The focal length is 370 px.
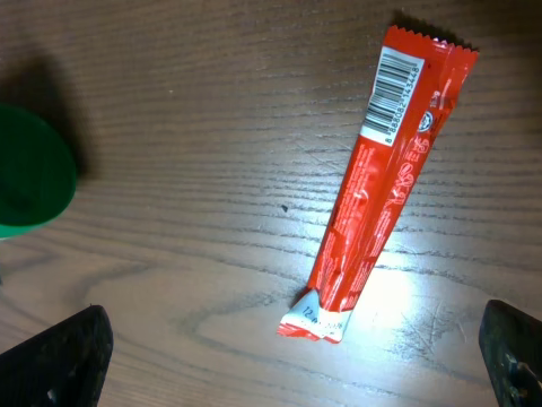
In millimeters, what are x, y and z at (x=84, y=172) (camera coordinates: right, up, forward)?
(-111, 18, 223)

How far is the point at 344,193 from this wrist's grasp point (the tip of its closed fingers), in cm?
7.7

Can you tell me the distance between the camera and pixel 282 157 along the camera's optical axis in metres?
0.171

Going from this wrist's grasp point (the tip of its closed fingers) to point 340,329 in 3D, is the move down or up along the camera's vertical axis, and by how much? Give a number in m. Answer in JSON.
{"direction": "down", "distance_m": 0.029}

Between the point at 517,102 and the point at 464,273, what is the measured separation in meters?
0.074

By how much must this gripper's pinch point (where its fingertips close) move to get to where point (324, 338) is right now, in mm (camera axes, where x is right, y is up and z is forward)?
(23, -34, 91)

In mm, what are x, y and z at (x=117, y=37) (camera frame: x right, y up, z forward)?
(-74, 80, 180)

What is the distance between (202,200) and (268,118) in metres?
0.060

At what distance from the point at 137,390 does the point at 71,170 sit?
182 millimetres

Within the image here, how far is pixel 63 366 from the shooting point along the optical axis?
7.9 centimetres

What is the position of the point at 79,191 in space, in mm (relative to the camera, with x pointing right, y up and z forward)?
(-117, 7, 230)

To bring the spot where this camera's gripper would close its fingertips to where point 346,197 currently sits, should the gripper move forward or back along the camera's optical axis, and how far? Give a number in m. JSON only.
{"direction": "forward", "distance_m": 0.060}

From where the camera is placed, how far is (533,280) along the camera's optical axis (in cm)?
14.8

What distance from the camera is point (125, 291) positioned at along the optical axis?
0.249 metres

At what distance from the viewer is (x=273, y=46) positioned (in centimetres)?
15.3

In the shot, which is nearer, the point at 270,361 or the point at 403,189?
the point at 403,189

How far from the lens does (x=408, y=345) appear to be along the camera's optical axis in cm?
18.3

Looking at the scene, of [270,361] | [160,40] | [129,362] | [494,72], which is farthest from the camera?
[129,362]

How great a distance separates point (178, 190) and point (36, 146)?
7.8cm

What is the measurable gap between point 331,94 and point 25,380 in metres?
0.134

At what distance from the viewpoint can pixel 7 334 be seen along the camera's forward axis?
332 mm

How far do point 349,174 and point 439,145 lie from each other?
0.038 metres

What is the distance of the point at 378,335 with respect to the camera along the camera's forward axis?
18.7cm

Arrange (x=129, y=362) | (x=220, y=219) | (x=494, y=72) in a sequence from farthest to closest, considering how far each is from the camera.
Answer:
(x=129, y=362) > (x=220, y=219) > (x=494, y=72)

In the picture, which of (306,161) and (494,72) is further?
(306,161)

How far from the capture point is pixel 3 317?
12.70 inches

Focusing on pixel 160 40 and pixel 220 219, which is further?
pixel 220 219
